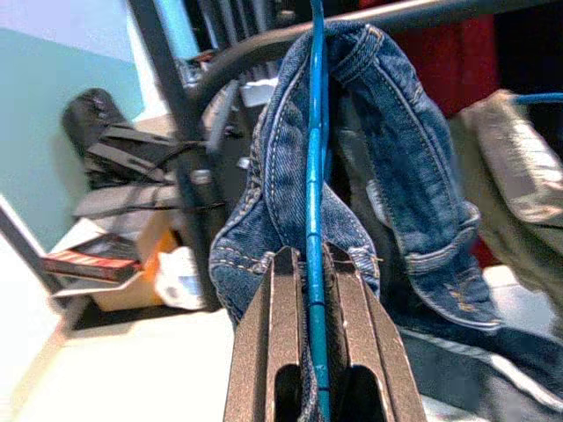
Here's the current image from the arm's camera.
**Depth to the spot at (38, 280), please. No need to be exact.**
About 107 cm from the camera.

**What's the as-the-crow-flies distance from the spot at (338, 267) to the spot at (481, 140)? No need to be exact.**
I'd say 28 cm.

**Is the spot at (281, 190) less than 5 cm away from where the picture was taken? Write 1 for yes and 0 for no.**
0

